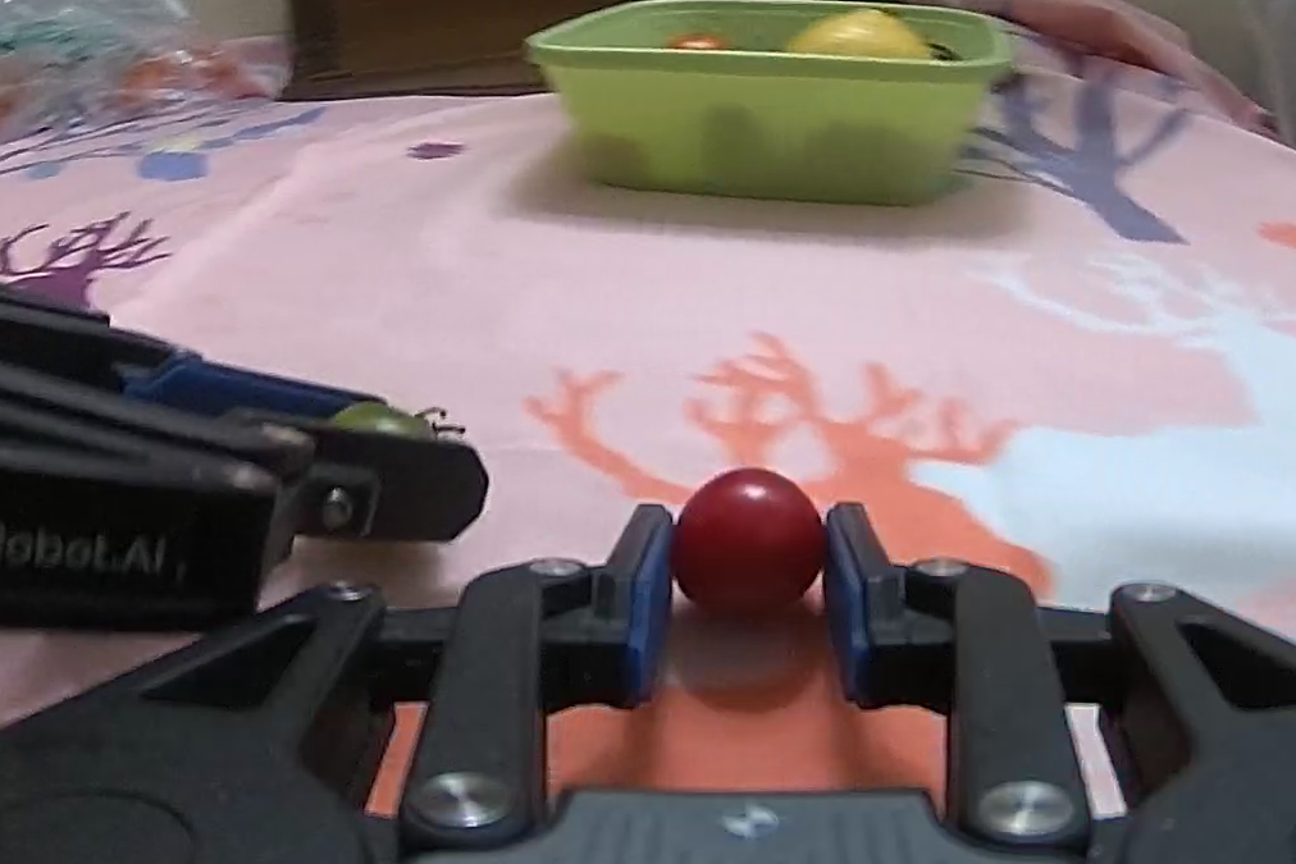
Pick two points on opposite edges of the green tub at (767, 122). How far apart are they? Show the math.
Physical size ≈ 15.2 cm
Opposite edges: (550, 89), (984, 107)
Size in the image = √((984 − 550)² + (107 − 89)²) = 434 px
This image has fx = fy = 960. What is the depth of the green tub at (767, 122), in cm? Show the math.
Distance from the camera = focal length × physical size ÷ size in the image = 960 × 15.2 ÷ 434 = 33.6 cm
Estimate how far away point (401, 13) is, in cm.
55.5
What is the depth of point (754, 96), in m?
0.31
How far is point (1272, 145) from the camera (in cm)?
36.4
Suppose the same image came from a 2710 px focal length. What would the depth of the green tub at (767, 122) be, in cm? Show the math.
Distance from the camera = focal length × physical size ÷ size in the image = 2710 × 15.2 ÷ 434 = 94.9 cm
